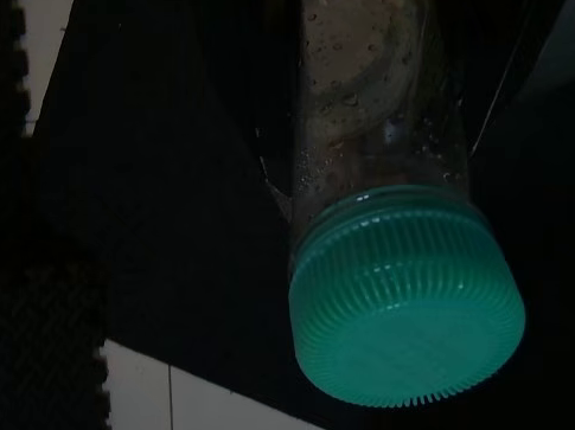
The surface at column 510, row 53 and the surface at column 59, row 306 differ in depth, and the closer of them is the surface at column 510, row 53.
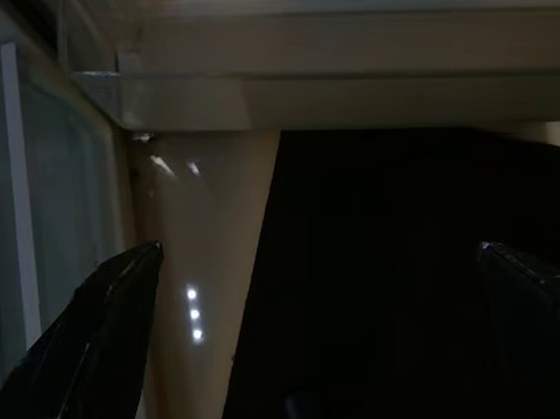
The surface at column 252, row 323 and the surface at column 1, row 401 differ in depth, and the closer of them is the surface at column 1, row 401.
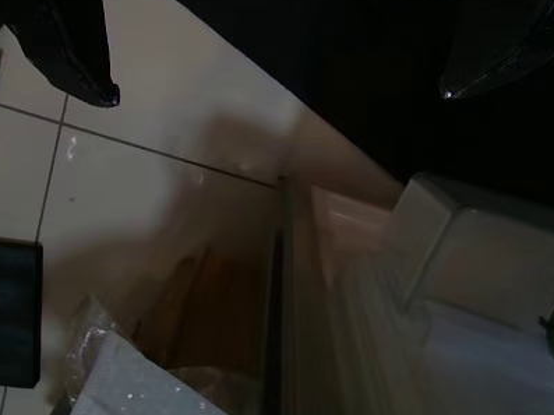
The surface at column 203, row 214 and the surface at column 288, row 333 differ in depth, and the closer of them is the surface at column 288, row 333.
